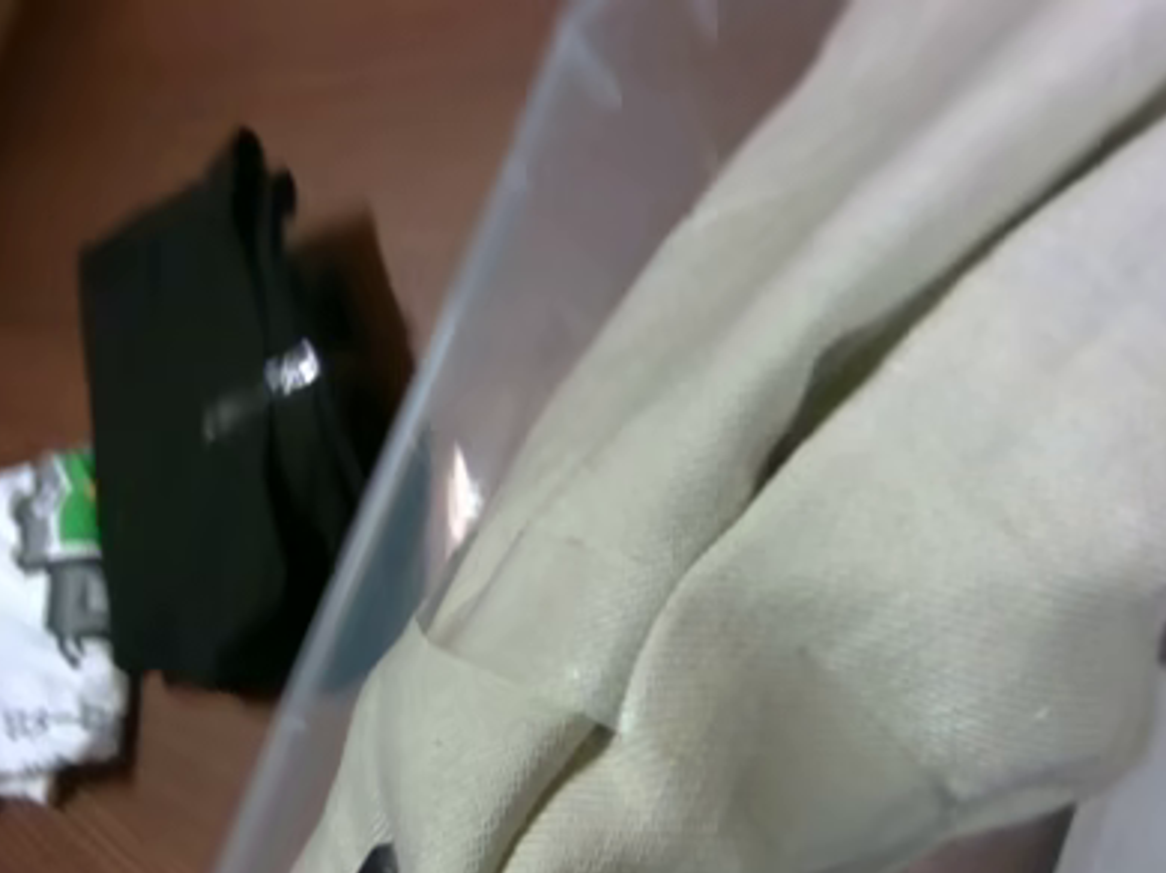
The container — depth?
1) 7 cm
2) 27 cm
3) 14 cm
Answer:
2
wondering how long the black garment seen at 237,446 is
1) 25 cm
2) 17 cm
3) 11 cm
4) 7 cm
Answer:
1
